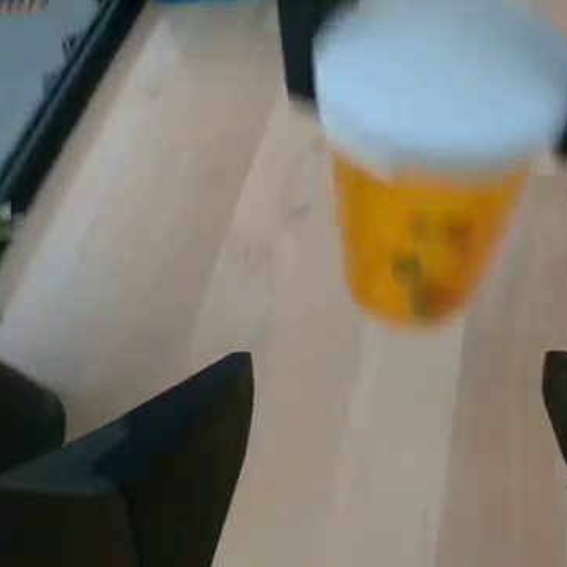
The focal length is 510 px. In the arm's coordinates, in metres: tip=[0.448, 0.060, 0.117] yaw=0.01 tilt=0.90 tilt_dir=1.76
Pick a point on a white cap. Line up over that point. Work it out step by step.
White cap: pixel (448, 73)
Where the gripper would land: (445, 478)
Gap right in the image ~ 0.016 m
Gap up in the image ~ 0.036 m
Image right, in the arm's axes = (cos(yaw), sin(yaw)) = (cos(0.01), sin(0.01)) = (1.000, 0.010)
Image up, in the arm's axes = (-sin(yaw), cos(yaw)) = (-0.010, 1.000)
Move = gap right * image right + gap up * image up = 0.016 * (1.000, 0.010) + 0.036 * (-0.010, 1.000) = (0.016, 0.036) m
Goal = tip + move = (0.448, 0.060) + (0.016, 0.036) = (0.464, 0.096) m
Distance to move = sqrt(0.016**2 + 0.036**2) = 0.039 m
Already lined up (within 0.02 m)? 0.039 >= 0.02, so no
